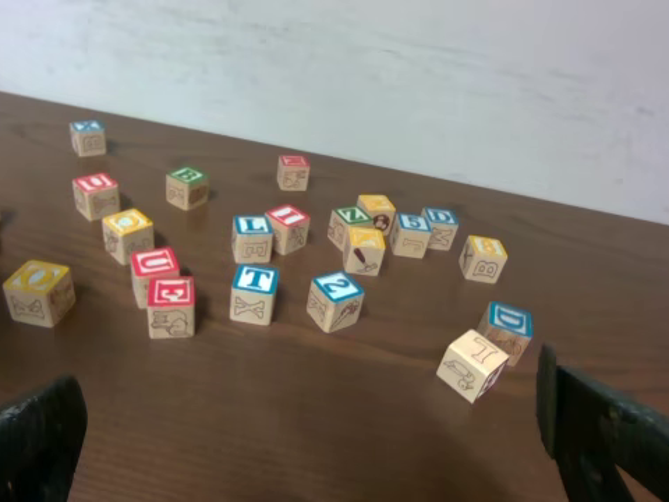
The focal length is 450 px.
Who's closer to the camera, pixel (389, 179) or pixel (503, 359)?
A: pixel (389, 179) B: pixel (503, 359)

B: pixel (503, 359)

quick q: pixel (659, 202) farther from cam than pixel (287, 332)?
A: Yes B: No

A: Yes

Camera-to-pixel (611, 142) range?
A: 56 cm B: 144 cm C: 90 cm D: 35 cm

A: 56 cm

